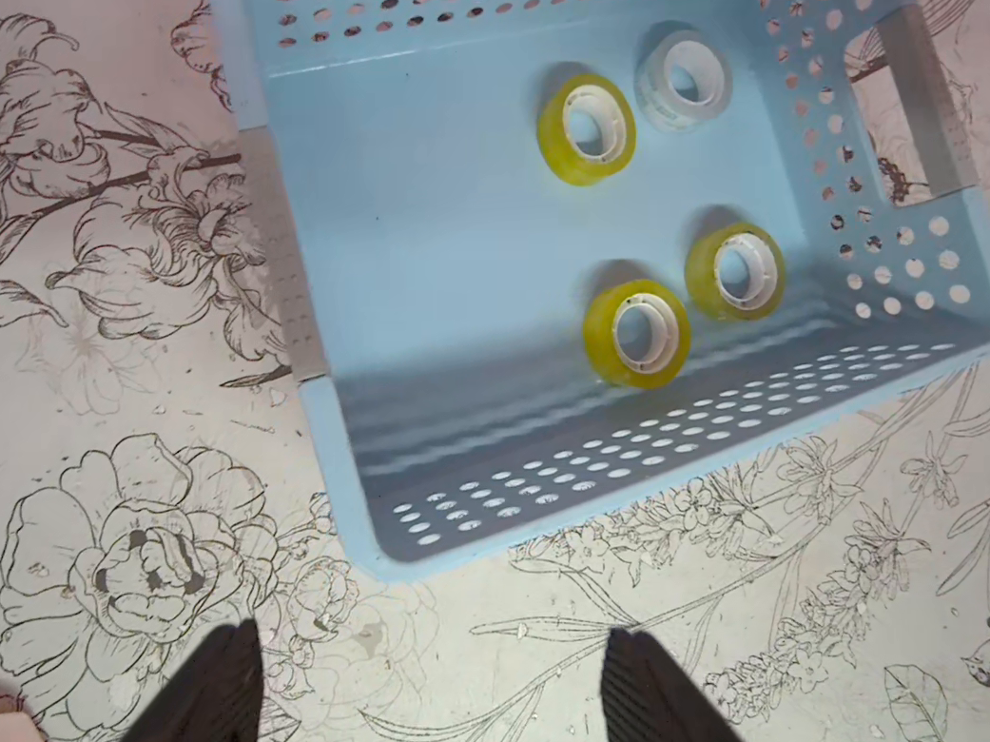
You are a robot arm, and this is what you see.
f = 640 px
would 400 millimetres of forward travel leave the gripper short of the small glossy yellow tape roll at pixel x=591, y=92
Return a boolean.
False
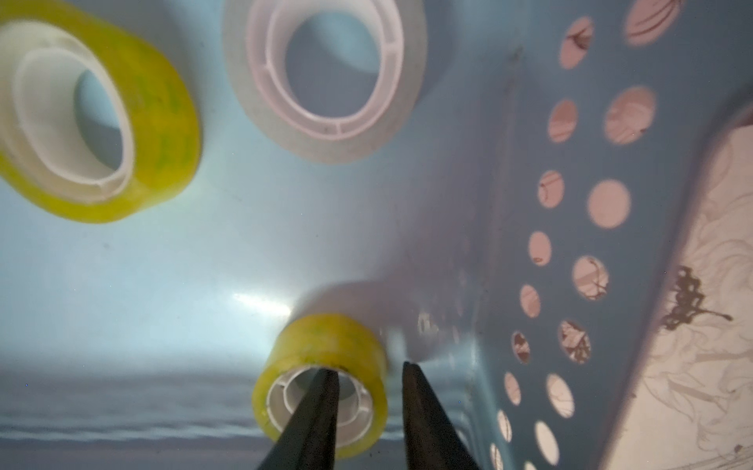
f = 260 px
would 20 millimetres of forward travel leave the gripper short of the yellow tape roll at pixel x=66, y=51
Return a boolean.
False
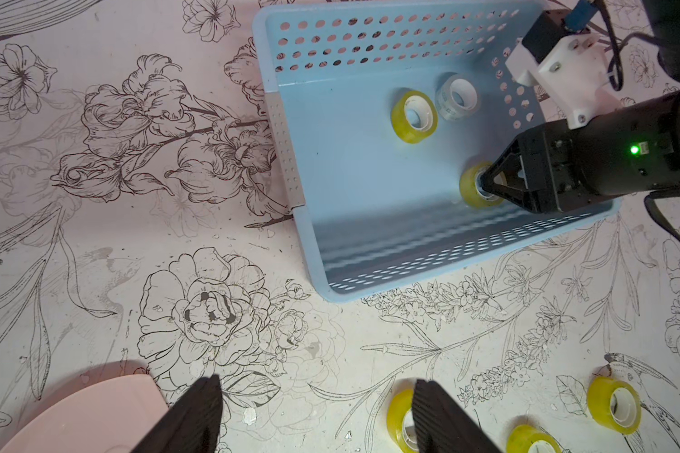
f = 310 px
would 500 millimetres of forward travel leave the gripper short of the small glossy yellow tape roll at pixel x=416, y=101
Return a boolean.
False
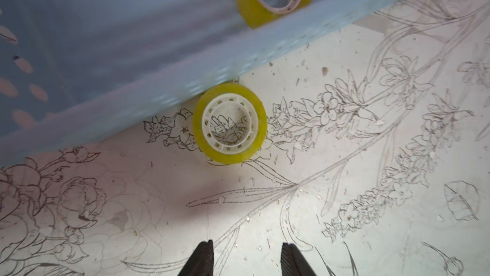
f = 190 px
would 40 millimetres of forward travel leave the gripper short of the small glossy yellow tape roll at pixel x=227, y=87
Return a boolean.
True
